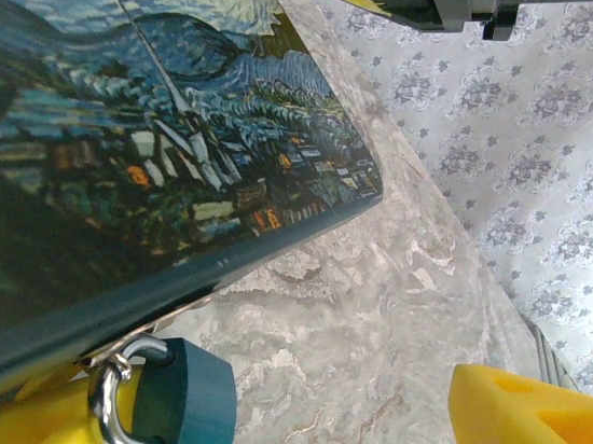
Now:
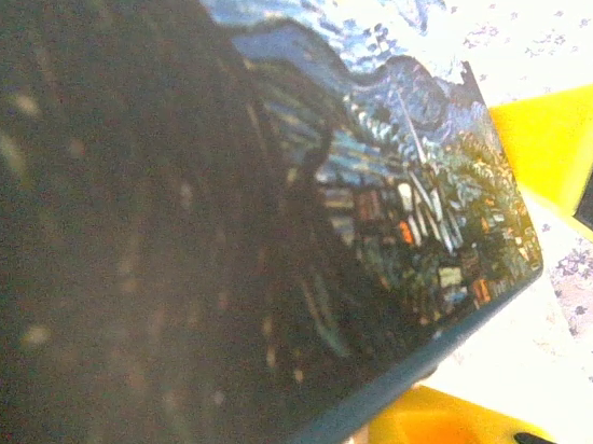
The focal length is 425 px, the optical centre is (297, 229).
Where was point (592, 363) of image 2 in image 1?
[490, 249]
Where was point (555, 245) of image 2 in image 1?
[435, 147]
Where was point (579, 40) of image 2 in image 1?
out of view
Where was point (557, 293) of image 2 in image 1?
[447, 193]
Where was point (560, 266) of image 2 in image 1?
[443, 167]
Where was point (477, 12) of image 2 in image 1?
out of view
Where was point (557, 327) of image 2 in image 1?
[450, 226]
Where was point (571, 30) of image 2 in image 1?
out of view
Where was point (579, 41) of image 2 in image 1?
out of view
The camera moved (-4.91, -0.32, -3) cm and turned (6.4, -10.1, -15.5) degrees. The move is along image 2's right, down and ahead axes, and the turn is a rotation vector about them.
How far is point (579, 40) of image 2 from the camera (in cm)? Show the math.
In image 1: out of view, so can't triangulate
Depth by eye ≈ 54.3 cm
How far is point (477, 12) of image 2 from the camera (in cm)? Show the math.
In image 1: out of view, so can't triangulate
Depth by eye ≈ 61.4 cm
